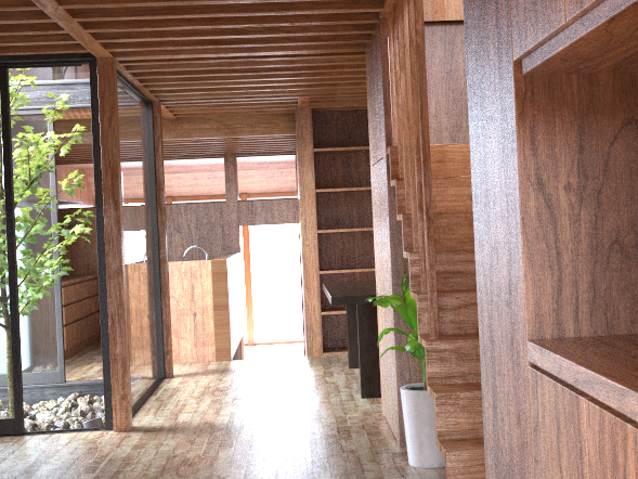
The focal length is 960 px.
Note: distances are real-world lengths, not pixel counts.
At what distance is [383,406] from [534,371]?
391cm

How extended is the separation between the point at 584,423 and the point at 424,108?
2.38 meters

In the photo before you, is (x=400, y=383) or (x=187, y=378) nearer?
(x=400, y=383)

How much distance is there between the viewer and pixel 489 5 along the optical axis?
7.91ft

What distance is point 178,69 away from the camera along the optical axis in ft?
21.2

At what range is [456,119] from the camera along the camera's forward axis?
20.1 feet

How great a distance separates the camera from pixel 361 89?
7.88 metres

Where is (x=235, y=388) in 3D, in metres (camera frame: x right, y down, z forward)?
(-0.63, 1.13, 7.33)

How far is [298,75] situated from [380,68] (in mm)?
1942

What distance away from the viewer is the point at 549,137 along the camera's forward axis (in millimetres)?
2194

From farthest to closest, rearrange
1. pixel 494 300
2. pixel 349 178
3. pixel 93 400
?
pixel 349 178, pixel 93 400, pixel 494 300

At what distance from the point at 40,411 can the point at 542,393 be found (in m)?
6.08

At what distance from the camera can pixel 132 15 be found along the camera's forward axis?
4.84m

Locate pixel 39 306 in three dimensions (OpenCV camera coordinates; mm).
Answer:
(-2303, 548, 8025)

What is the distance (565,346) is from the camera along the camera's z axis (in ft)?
6.75

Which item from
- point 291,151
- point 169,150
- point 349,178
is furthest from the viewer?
point 291,151

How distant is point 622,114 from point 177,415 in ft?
15.5

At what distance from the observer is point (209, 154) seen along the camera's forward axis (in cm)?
1135

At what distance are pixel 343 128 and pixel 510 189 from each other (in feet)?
23.2

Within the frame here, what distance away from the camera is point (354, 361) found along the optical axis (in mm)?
8017

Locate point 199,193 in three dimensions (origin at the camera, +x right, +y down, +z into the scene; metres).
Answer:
(-1.41, -0.55, 11.42)

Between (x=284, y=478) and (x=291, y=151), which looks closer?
(x=284, y=478)

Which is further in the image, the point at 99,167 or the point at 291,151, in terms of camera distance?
the point at 291,151
